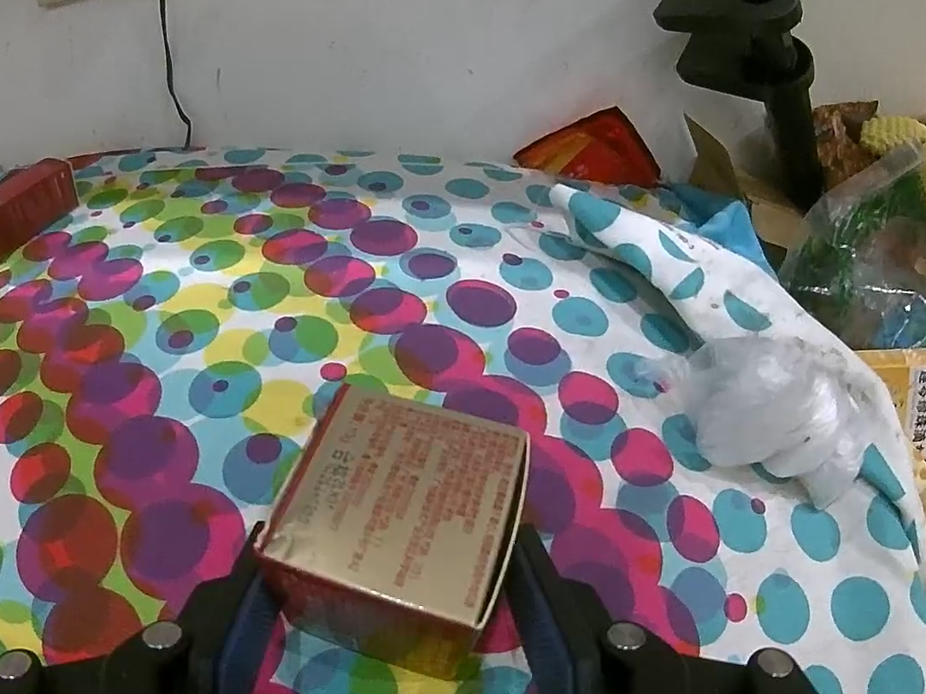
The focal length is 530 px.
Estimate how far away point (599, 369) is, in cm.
18.3
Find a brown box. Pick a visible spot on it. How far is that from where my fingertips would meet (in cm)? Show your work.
Where the fingertips would meet: at (396, 537), depth ≈ 12.9 cm
Brown box: at (385, 544), depth ≈ 9.0 cm
Forward = object depth - fingertip depth = 9.0 - 12.9 = -3.9 cm
Right of the fingertips ≈ -0.2 cm
Down from the fingertips ≈ -1.0 cm
Straight-line distance = sqrt(forward^2 + right^2 + down^2) = sqrt((-3.9)^2 + (-0.2)^2 + (-1.0)^2) = 4.0 cm
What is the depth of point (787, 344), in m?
0.14
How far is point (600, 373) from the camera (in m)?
0.18
